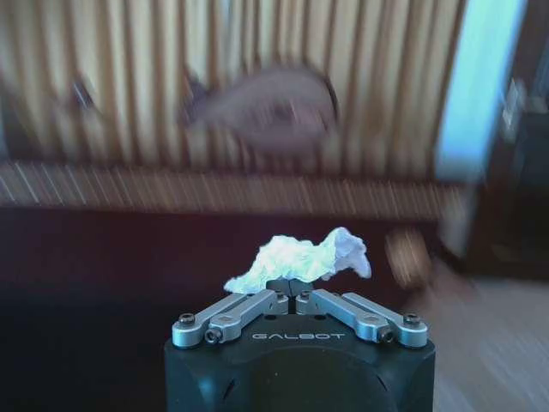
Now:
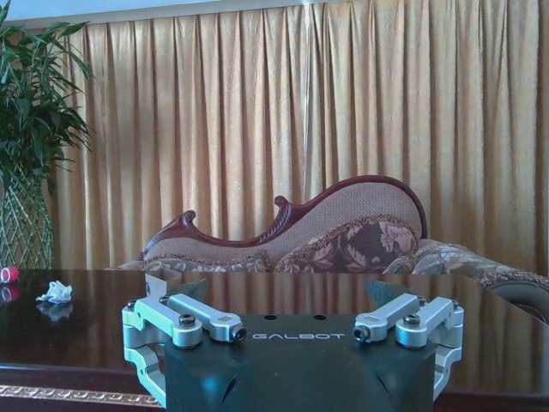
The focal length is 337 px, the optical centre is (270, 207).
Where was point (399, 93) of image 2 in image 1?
out of view
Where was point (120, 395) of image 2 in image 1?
out of view
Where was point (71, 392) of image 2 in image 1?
out of view
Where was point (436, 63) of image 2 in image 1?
out of view
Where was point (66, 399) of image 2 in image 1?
out of view
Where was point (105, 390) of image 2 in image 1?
out of view
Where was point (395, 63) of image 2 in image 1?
out of view
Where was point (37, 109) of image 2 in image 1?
out of view
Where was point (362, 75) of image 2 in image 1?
out of view
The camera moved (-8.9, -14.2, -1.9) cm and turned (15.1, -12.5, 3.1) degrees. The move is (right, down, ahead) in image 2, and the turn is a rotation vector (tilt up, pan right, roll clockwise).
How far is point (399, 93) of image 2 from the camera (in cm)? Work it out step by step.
Match in image 1: out of view, so can't triangulate
Depth by eye ~ 235.8 cm
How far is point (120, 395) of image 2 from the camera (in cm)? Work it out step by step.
Match in image 1: out of view, so can't triangulate
Depth by eye ~ 37.1 cm
